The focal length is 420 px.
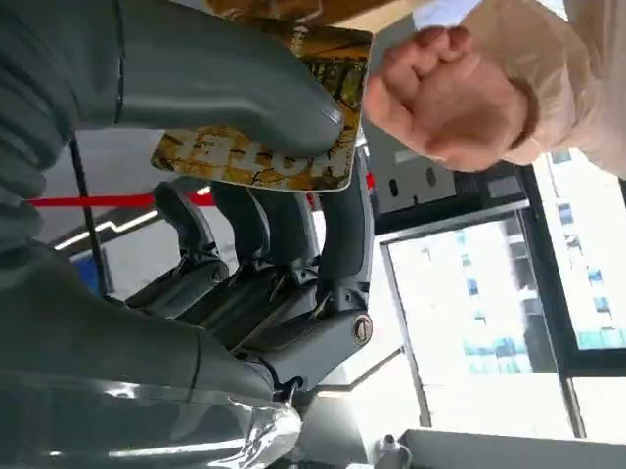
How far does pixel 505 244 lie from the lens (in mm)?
3333

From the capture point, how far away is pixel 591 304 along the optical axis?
2.974 m

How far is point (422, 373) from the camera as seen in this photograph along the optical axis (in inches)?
146.86

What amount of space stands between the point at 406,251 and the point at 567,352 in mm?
1455

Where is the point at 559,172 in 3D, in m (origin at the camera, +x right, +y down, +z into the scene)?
(1.816, -0.457, 3.022)

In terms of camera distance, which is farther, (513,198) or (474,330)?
(474,330)

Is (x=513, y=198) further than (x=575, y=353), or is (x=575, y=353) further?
(x=575, y=353)

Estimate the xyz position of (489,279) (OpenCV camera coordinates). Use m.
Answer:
(1.453, 0.375, 3.413)

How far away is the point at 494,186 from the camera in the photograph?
1.081 m

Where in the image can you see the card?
(306, 170)

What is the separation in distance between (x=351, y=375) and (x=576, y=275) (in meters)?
1.830

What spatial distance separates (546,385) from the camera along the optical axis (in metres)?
3.261

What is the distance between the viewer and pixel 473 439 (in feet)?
9.930

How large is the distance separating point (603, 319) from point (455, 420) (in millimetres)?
1488

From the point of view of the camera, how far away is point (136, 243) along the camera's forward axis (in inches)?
102.17

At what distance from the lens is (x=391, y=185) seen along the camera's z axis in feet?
3.655

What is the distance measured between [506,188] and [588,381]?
2730mm
